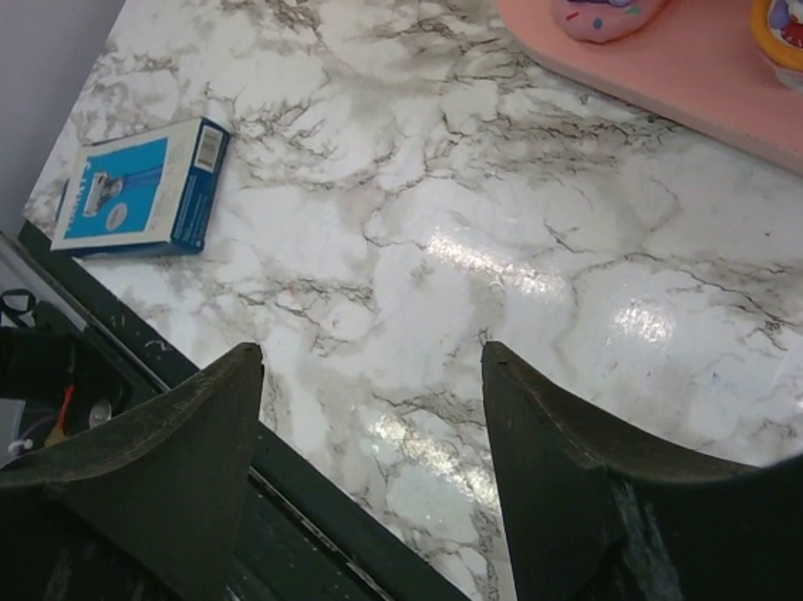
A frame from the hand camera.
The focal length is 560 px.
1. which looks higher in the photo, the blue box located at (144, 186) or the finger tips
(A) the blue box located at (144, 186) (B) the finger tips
(A) the blue box located at (144, 186)
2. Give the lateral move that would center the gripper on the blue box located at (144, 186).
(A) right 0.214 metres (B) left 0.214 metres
(B) left 0.214 metres
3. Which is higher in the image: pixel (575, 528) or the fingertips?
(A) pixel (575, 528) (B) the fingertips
(B) the fingertips
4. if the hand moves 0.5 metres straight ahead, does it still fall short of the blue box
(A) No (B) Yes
(A) No
